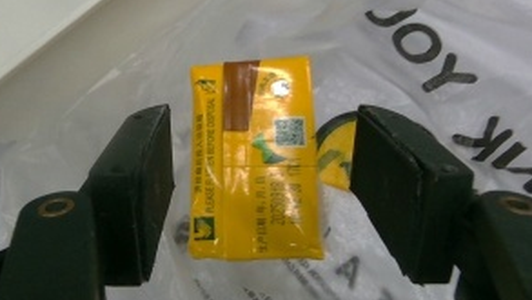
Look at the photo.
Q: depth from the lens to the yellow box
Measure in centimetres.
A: 12.0
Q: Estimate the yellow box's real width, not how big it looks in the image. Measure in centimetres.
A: 3.8
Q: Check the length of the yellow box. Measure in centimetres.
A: 6.2
